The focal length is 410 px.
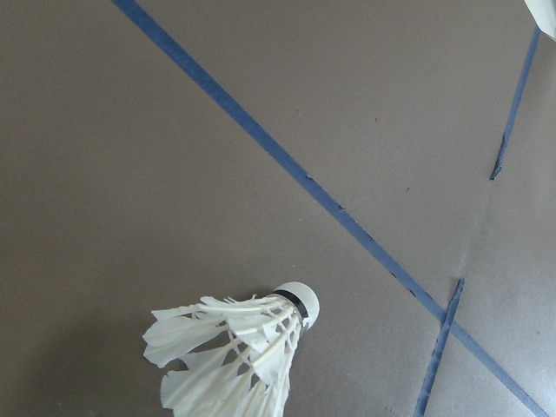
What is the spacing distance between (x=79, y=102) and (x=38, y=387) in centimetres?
11.2

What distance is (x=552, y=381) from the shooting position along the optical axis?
14.00 inches

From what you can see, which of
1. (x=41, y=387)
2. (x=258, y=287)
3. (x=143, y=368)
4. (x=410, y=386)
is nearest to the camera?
(x=41, y=387)

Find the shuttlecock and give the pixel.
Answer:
(239, 352)

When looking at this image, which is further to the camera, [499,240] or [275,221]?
[499,240]

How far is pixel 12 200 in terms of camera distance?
0.153 m

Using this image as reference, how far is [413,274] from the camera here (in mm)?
276

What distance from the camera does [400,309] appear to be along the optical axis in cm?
26.4

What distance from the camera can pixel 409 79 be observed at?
30.3 cm

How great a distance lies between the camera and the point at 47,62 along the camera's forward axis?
0.166m

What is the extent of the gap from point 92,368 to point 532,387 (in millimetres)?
345

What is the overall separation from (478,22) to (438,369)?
0.314 metres

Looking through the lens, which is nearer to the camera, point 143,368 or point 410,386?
point 143,368

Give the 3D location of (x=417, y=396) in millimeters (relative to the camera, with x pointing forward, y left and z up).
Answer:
(261, -89, -115)

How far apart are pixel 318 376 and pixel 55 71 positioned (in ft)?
0.628

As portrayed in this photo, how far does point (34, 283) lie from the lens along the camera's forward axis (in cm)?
15.4

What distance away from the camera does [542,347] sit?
35.6 centimetres

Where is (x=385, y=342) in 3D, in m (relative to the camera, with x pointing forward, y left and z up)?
(0.252, -0.066, -0.078)
